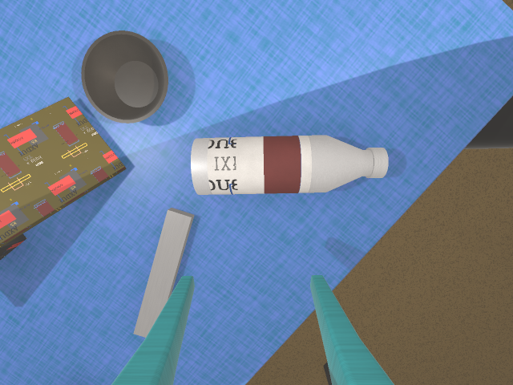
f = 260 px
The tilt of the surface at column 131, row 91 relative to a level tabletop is 0 degrees.
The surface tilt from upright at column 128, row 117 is 32 degrees.
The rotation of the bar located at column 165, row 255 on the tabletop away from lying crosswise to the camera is 72 degrees.
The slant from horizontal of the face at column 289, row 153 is 23 degrees.
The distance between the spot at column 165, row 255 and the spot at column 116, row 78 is 19.7 centimetres.
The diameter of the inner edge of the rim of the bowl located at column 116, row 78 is 7.8 centimetres.
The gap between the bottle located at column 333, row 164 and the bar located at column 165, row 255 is 3.4 centimetres.
